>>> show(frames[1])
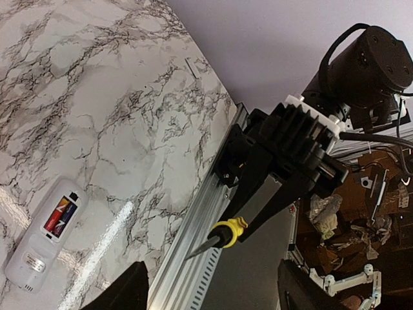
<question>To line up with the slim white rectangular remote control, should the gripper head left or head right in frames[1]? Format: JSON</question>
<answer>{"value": "left"}</answer>
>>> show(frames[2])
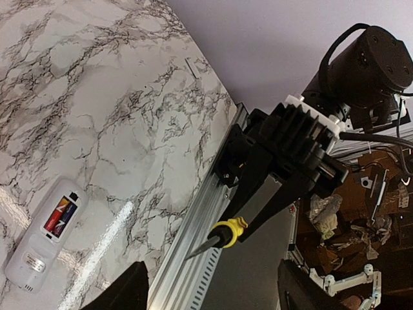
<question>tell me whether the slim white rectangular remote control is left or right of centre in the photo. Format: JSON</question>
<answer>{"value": "left"}</answer>
